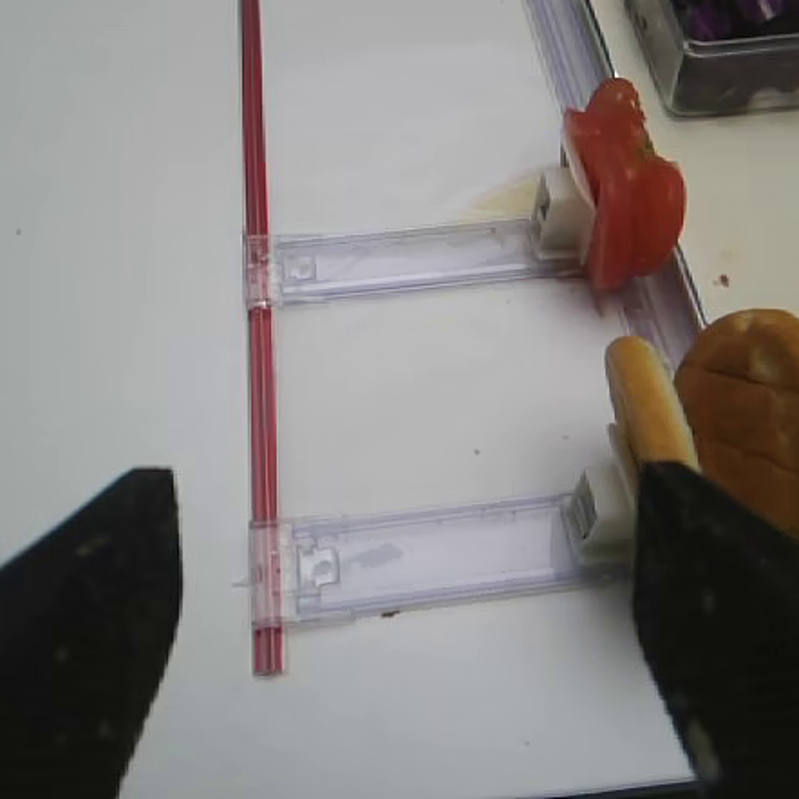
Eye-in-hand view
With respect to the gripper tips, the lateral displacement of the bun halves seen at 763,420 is 11.6cm to the right.
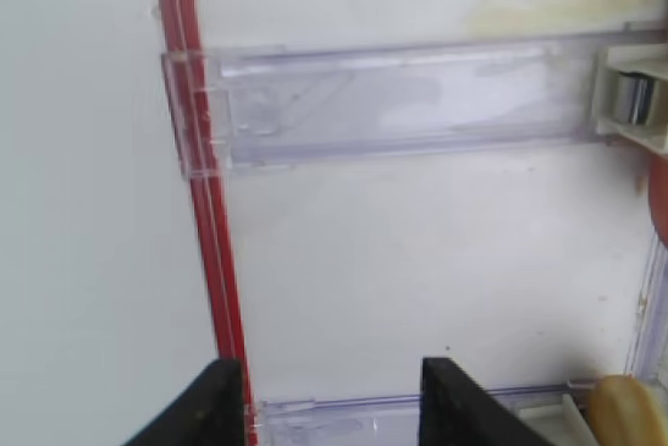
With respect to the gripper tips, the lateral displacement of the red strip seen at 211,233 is 4.1cm to the left.
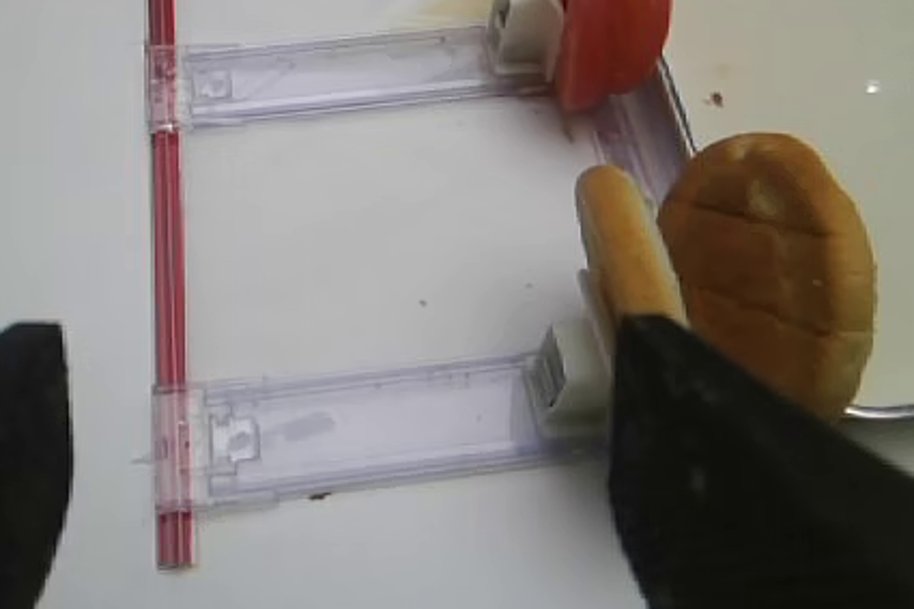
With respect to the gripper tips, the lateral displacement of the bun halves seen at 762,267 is 11.6cm to the right.
